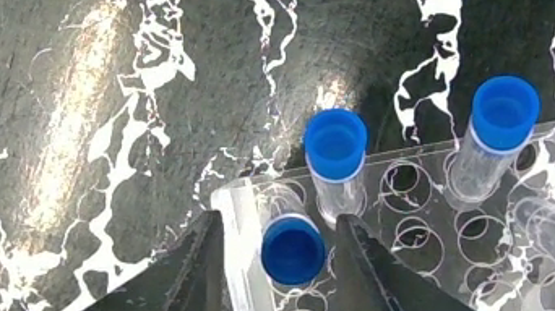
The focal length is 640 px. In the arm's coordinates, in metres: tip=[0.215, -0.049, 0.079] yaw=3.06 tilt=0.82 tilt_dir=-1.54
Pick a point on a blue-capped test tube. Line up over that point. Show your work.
Blue-capped test tube: pixel (503, 112)
Spot straight below the gripper: (277, 227)
Offset right in the image ≈ 0.048 m
Offset up in the image ≈ 0.026 m
Image right, in the arm's axes = (cos(yaw), sin(yaw)) = (cos(3.06), sin(3.06)) = (-0.997, 0.082)
Image up, in the arm's axes = (-sin(yaw), cos(yaw)) = (-0.082, -0.997)
Move = offset right × image right + offset up × image up = 0.048 × (-0.997, 0.082) + 0.026 × (-0.082, -0.997) = (-0.050, -0.022) m
Goal = tip + move = (0.215, -0.049) + (-0.050, -0.022) = (0.165, -0.071) m
Length of the move = √((-0.050)² + (-0.022)²) = 0.055 m
Lined up before the move (within 0.02 m)? 0.055 ≥ 0.02, so no
